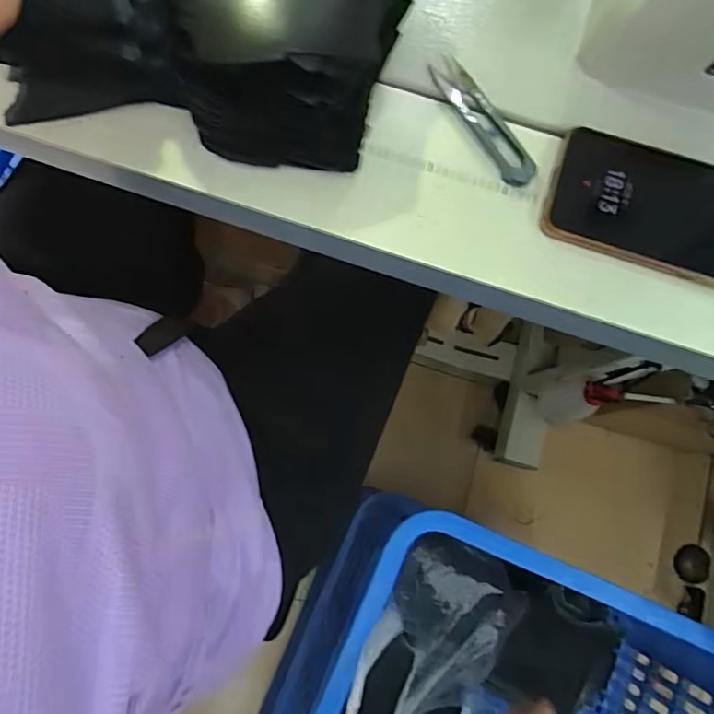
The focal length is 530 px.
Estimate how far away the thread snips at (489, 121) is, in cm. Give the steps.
Edges: (437, 62), (529, 185)
Physical size: about 9.9 cm
Size in the image = sqrt((529 - 437)^2 + (185 - 62)^2) = 154 px
Depth = focal length * physical size / size in the image = 530 * 9.9 / 154 = 34.1 cm
